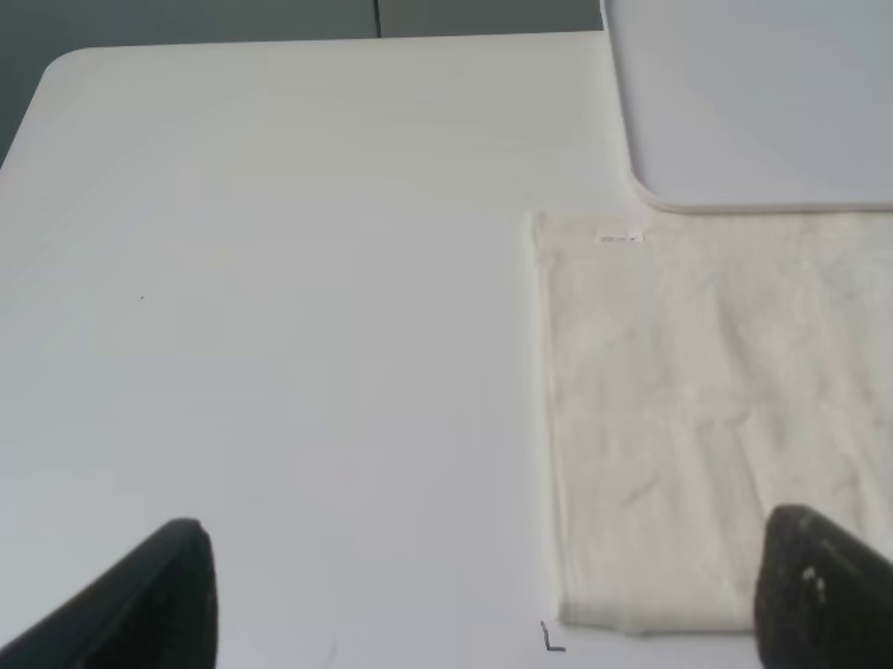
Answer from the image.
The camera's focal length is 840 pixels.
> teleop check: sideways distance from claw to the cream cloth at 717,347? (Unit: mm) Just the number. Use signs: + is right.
+139
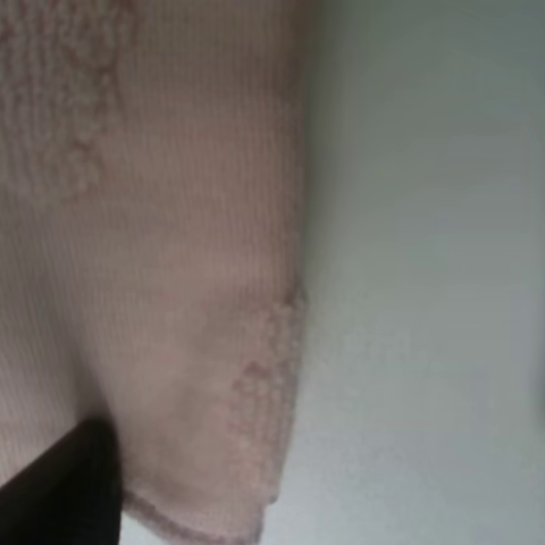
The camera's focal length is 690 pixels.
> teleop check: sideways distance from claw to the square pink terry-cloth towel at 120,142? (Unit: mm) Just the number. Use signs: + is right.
-28
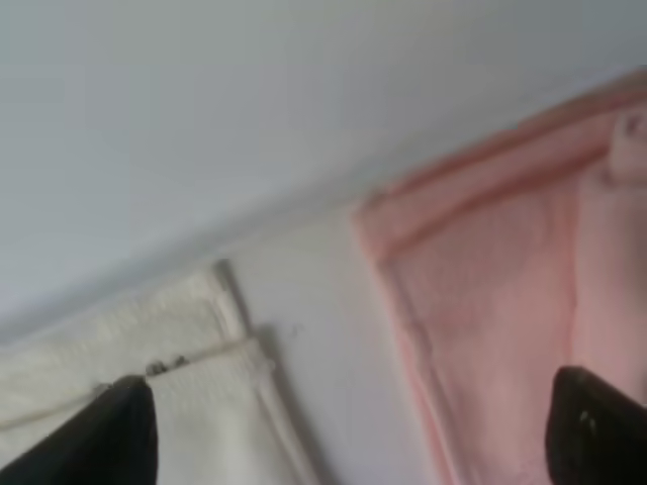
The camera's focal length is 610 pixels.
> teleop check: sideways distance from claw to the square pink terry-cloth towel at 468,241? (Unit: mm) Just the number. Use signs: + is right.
+38
